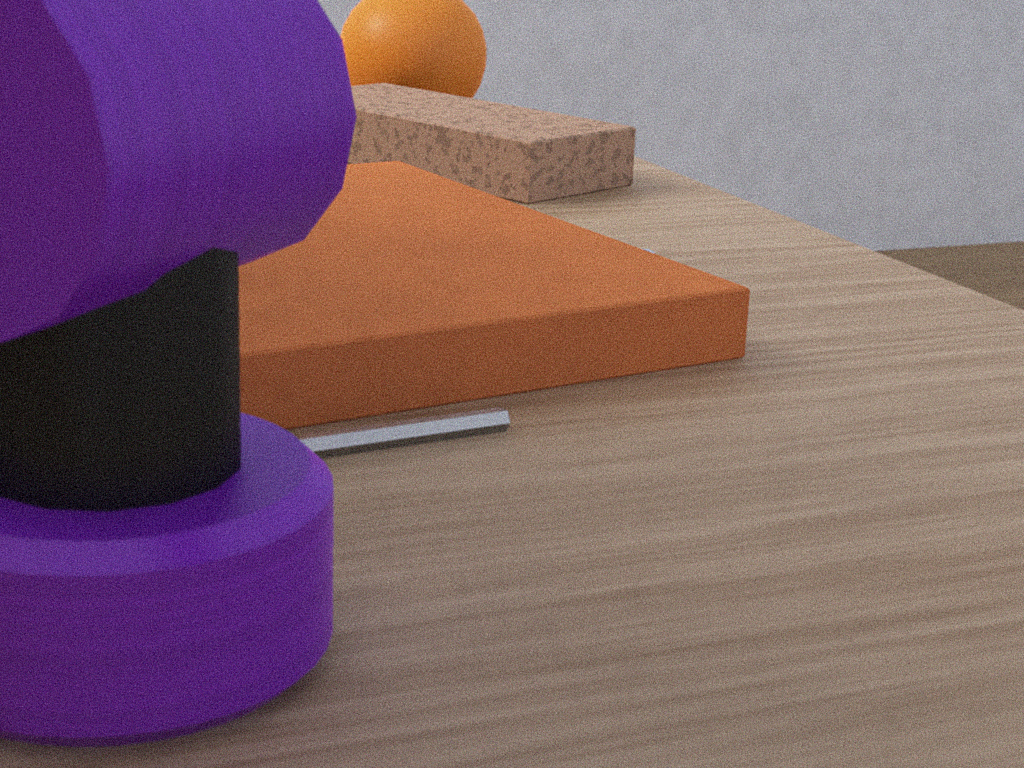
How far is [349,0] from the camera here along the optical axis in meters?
3.765

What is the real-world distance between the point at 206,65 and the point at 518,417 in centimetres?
19.0

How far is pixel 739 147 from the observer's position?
13.981ft

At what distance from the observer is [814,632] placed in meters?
0.313

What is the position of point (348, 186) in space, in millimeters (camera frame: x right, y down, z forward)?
(-57, -69, 589)

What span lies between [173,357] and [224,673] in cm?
5.0

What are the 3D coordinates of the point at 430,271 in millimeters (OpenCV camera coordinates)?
(-23, -32, 477)

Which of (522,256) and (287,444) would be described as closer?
(287,444)

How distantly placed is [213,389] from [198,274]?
0.020 m

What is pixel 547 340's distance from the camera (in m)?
0.441

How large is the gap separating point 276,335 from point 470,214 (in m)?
0.155

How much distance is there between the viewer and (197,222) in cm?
25.2

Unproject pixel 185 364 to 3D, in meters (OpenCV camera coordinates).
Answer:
(-0.051, -0.003, 0.265)

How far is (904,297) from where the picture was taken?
1.819 ft

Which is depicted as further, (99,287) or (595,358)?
(595,358)

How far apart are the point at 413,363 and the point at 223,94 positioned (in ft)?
0.575

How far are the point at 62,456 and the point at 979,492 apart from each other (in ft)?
0.709

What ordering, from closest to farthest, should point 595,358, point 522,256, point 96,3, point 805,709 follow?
point 96,3 → point 805,709 → point 595,358 → point 522,256

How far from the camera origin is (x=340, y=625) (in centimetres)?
30.8

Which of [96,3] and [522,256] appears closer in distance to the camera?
[96,3]

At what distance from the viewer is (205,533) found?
0.260 m

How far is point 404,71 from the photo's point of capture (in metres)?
0.815

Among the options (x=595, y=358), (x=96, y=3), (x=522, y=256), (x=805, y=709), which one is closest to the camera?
(x=96, y=3)
